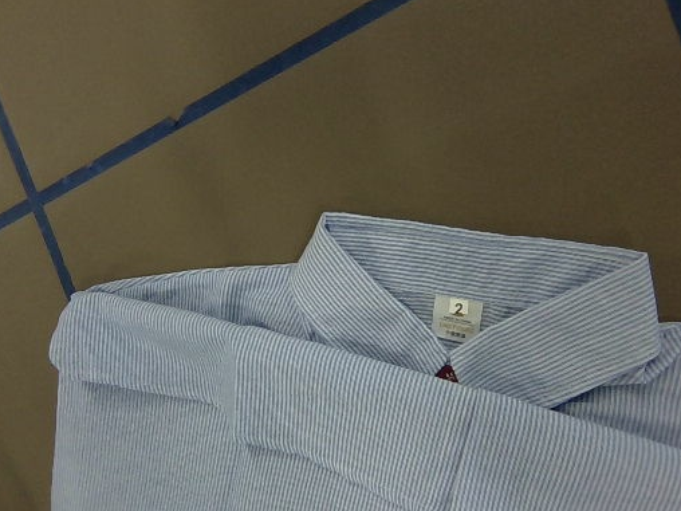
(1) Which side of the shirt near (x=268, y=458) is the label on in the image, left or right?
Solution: right
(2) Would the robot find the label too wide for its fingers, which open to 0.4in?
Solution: yes
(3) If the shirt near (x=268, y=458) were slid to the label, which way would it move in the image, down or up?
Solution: up
